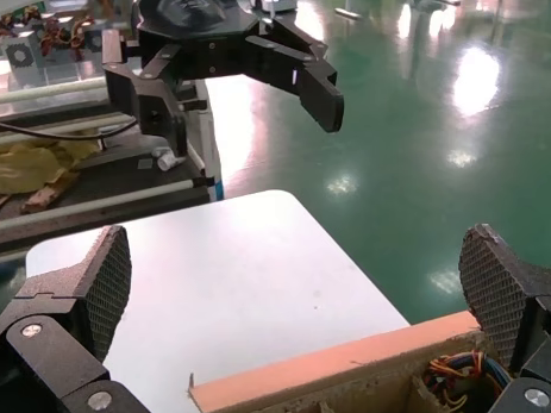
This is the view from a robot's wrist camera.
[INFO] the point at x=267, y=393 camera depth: 41 centimetres
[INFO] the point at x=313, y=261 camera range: 91 centimetres
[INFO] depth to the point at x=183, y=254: 94 centimetres
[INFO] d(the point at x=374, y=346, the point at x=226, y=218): 61 centimetres
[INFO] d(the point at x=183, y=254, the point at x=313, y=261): 23 centimetres
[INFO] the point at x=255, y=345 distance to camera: 76 centimetres
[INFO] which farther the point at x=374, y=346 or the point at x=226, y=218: the point at x=226, y=218
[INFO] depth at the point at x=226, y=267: 91 centimetres
